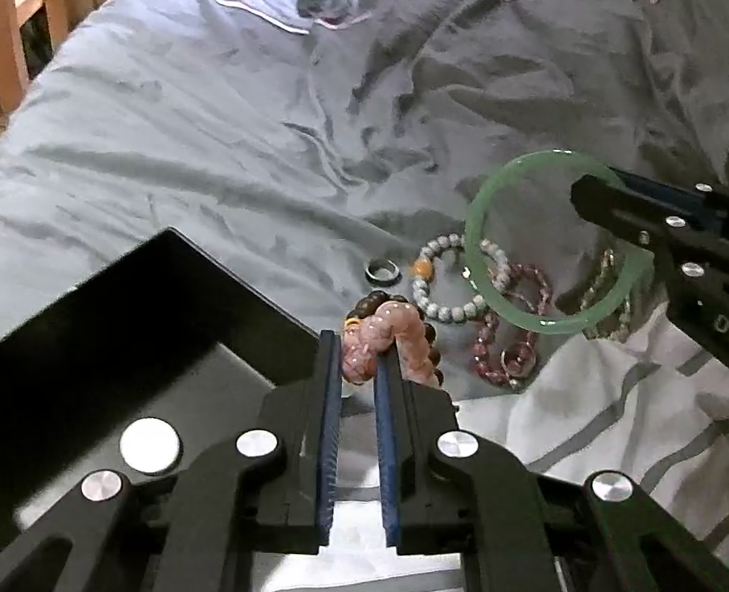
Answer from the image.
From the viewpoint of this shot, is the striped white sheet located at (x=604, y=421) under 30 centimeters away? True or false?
True

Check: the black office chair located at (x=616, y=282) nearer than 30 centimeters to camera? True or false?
Not visible

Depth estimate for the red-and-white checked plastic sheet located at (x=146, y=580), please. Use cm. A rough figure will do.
No red-and-white checked plastic sheet visible

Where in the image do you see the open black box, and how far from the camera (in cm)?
(x=74, y=365), 21 centimeters

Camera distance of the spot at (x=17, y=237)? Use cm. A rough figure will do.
Roughly 27 centimeters

